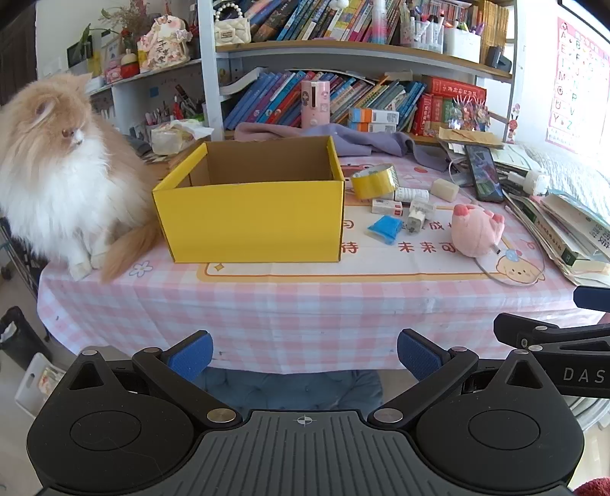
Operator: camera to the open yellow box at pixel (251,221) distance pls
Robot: 34.2 centimetres.
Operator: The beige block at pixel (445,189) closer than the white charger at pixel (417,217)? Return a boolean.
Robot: False
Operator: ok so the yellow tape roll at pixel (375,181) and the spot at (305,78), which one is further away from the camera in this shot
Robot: The spot at (305,78).
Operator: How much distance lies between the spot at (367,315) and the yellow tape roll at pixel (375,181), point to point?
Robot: 25.1 centimetres.
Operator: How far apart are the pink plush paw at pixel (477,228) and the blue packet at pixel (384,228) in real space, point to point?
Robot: 14.2 centimetres.
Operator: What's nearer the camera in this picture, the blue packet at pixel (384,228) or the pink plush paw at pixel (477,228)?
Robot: The pink plush paw.
